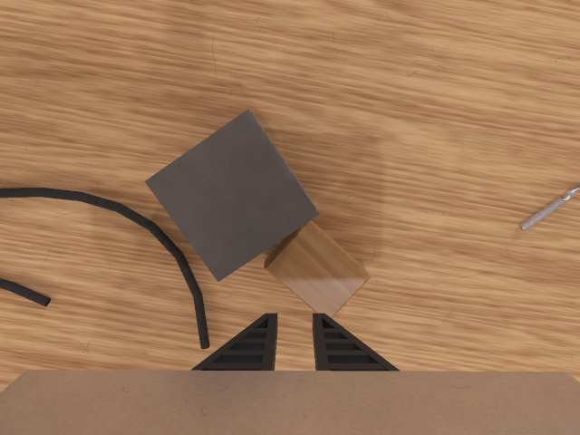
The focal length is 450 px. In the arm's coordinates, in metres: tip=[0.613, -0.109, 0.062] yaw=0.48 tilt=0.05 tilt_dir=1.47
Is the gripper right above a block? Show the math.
Block: pixel (316, 269)
Spot straight below the gripper: (292, 289)
Error right in the image ≈ 0.012 m
Error up in the image ≈ 0.010 m
Image right, in the arm's axes = (cos(yaw), sin(yaw)) = (cos(0.48), sin(0.48)) = (0.887, 0.462)
Image up, in the arm's axes = (-sin(yaw), cos(yaw)) = (-0.462, 0.887)
Move = error right * image right + error up * image up = 0.012 * (0.887, 0.462) + 0.010 * (-0.462, 0.887) = (0.006, 0.014) m
Target = tip + move = (0.613, -0.109) + (0.006, 0.014) = (0.619, -0.095) m
Length of the move = sqrt(0.006^2 + 0.014^2) = 0.015 m
Lined up (within 0.02 m)? 0.015 < 0.02, so yes
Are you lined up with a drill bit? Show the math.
Drill bit: pixel (548, 209)
Spot straight below the gripper: (292, 289)
Error right in the image ≈ 0.127 m
Error up in the image ≈ 0.035 m
Image right, in the arm's axes = (cos(yaw), sin(yaw)) = (cos(0.48), sin(0.48)) = (0.887, 0.462)
Image up, in the arm's axes = (-sin(yaw), cos(yaw)) = (-0.462, 0.887)
Move = error right * image right + error up * image up = 0.127 * (0.887, 0.462) + 0.035 * (-0.462, 0.887) = (0.096, 0.090) m
Target = tip + move = (0.613, -0.109) + (0.096, 0.090) = (0.709, -0.019) m
Length of the move = sqrt(0.096^2 + 0.090^2) = 0.132 m
Lined up (within 0.02 m)? 0.132 >= 0.02, so no
